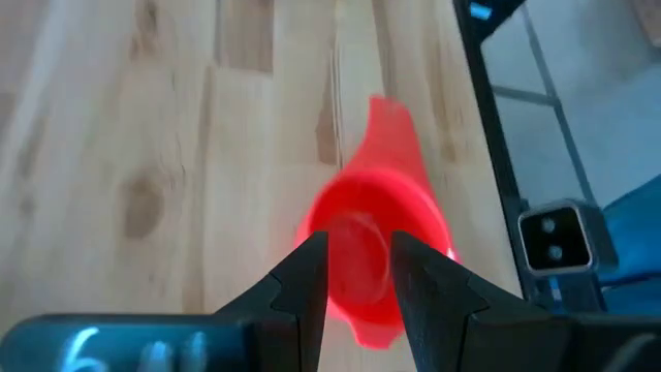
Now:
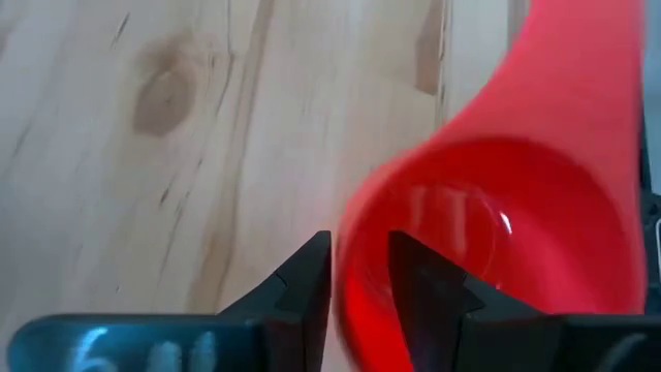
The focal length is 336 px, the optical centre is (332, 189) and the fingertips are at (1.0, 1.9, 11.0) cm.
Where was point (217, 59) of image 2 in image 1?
[175, 176]
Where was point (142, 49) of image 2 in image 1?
[121, 182]
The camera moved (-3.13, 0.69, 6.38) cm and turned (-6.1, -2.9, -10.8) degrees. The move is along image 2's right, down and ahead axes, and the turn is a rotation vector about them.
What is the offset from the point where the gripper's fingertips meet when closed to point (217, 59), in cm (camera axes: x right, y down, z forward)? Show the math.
In image 1: (175, 176)
Lens distortion: small
Without the rotation = (175, 176) rotated by (6.1, 2.9, 10.8) degrees = (202, 113)
Disparity in y = 113 - 59 = 54 px
Pixels from centre = 113 - 189 = -76 px
Depth = (focal length * move down - pixels from centre * move ahead) / disparity = (336 * 0.69 - (-76) * 6.38) / 54 = (231.84 - (-484.88)) / 54 = 716.72 / 54 = 13.3 cm
Right of the camera = (x - centre x) * depth / focal length = (217 - 332) * 13.3 / 336 = -4.6 cm
Down from the camera = (y - centre y) * depth / focal length = (59 - 189) * 13.3 / 336 = -5.1 cm
From the fingertips = (right, down, depth) - fingertips = (-4.6, -5.1, 13.3) - (1.0, 1.9, 11.0) = (-5.6, -7.0, 2.3) cm
Between the fingers? no
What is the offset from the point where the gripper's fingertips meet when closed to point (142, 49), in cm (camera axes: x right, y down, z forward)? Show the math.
In image 1: (121, 182)
Lens distortion: small
Without the rotation = (121, 182) rotated by (6.1, 2.9, 10.8) degrees = (149, 110)
Disparity in y = 110 - 49 = 61 px
Pixels from centre = 110 - 189 = -79 px
Depth = (focal length * move down - pixels from centre * move ahead) / disparity = (336 * 0.69 - (-79) * 6.38) / 61 = (231.84 - (-504.02)) / 61 = 735.86 / 61 = 12.1 cm
Right of the camera ~ -7.0 cm
Down from the camera ~ -5.1 cm
From the fingertips = (right, down, depth) - fingertips = (-7.0, -5.1, 12.1) - (1.0, 1.9, 11.0) = (-8.0, -7.0, 1.1) cm
Between the fingers? no
